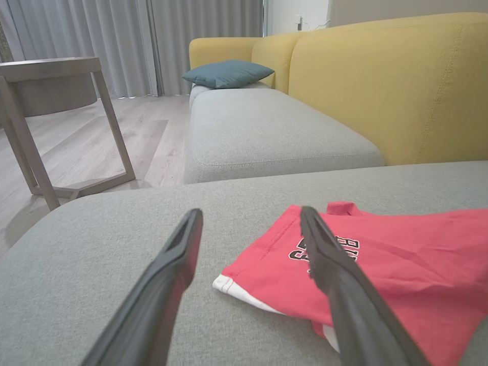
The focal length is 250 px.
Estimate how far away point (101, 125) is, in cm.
216.4
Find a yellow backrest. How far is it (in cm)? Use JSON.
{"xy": [420, 79], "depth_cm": 61.4}
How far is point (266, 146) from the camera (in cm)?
67.3
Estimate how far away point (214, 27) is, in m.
3.190
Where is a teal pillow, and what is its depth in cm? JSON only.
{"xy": [228, 74], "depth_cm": 159.6}
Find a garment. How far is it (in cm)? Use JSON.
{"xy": [445, 262], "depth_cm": 20.1}
